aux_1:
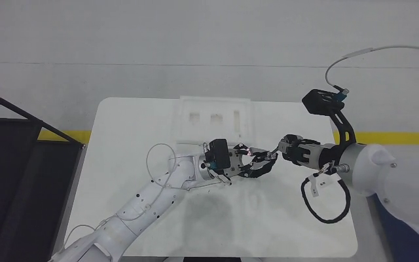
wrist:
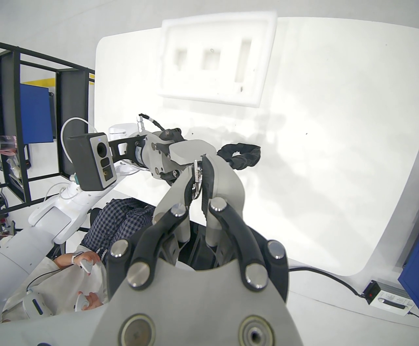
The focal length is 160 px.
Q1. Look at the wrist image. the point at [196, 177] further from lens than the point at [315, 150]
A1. No.

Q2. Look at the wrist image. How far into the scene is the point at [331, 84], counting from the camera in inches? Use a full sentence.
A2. In camera coordinates, the point at [331, 84] has a depth of 12.9 inches.

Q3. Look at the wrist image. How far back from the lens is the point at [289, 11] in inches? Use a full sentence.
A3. From the lens, the point at [289, 11] is about 30.6 inches away.

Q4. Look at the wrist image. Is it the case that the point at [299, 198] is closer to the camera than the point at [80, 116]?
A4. Yes.

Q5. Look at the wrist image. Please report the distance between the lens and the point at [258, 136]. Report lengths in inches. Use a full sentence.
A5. The distance from the camera to the point at [258, 136] is 16.2 inches.

